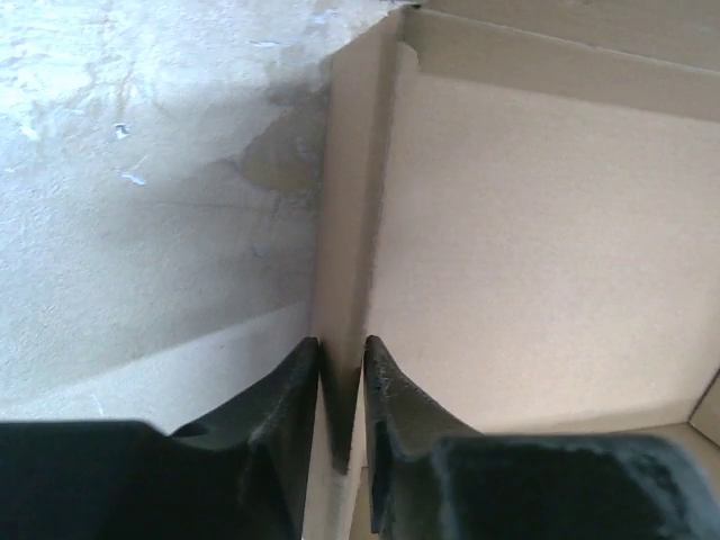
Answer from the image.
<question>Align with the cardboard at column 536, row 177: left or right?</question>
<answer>Right.</answer>
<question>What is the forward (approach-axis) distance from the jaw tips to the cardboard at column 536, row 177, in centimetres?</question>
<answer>6.7 cm.</answer>
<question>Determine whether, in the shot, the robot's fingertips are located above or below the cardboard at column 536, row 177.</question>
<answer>Below.</answer>
